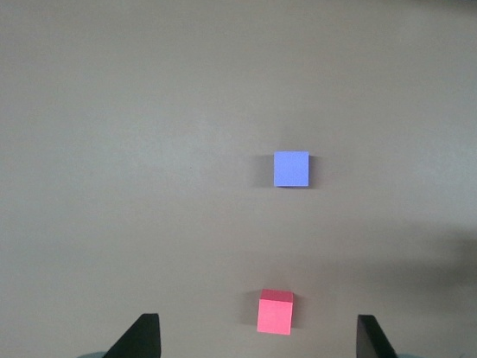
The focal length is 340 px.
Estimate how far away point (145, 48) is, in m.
0.636
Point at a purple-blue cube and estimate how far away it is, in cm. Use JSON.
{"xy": [290, 163], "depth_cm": 58.6}
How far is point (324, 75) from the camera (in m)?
0.632
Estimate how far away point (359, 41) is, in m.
0.626
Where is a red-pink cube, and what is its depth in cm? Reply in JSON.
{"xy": [275, 303], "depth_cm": 60.8}
